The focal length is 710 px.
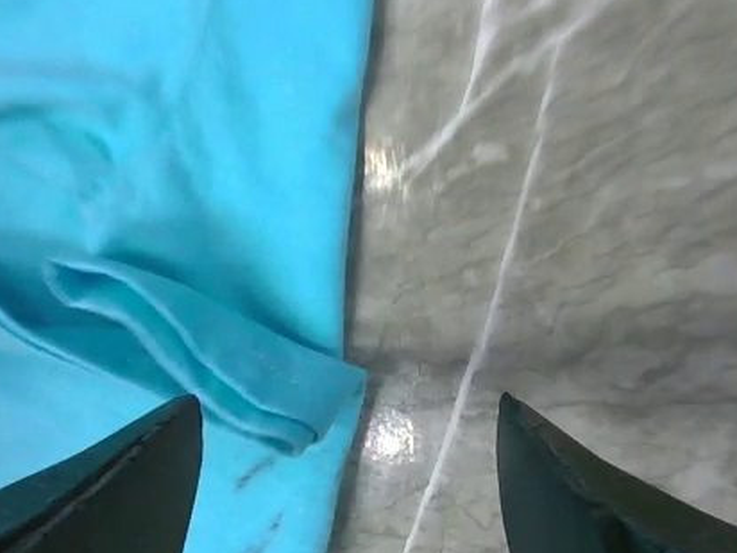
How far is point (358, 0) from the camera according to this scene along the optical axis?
186mm

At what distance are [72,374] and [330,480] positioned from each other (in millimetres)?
88

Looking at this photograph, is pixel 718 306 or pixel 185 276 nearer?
pixel 718 306

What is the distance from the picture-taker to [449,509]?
0.206 m

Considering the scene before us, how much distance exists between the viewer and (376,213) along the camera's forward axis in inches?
7.91

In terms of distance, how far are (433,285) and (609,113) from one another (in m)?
0.064

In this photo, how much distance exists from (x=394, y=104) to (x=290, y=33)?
0.109ft

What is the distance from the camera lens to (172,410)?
0.435 feet

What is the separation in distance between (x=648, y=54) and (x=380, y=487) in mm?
141

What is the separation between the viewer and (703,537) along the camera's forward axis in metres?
0.074

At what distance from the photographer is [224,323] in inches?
7.80

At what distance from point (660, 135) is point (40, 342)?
188 millimetres

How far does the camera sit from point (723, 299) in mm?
183

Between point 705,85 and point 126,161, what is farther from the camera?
point 126,161

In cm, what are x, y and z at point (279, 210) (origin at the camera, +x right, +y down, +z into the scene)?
(-2.5, -1.8, 19.7)

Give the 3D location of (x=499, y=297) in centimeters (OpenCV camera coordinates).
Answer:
(3.7, 0.6, 19.6)

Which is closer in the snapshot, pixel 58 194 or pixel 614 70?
pixel 614 70

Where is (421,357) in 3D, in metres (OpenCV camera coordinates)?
(0.015, 0.023, 0.203)

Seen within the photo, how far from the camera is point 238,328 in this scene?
198 millimetres

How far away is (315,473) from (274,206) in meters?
0.077

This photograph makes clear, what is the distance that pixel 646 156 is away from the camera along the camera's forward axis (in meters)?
0.183
